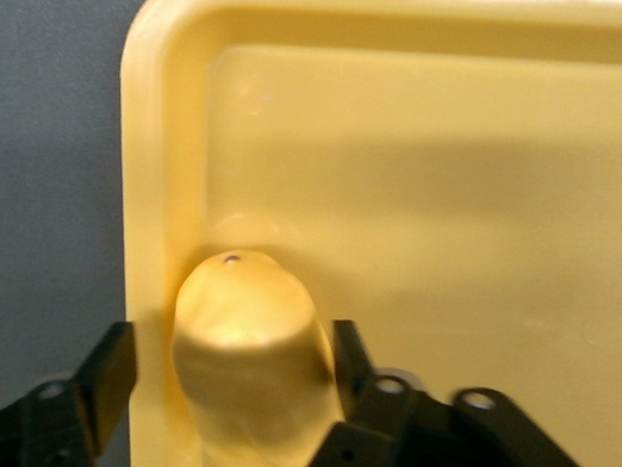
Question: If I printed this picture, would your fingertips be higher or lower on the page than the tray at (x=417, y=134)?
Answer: lower

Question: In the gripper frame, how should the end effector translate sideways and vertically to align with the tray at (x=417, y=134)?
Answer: 7.0 centimeters right, then 8.1 centimeters up

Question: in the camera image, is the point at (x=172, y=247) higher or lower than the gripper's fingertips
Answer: higher

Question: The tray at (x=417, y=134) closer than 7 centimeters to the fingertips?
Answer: no

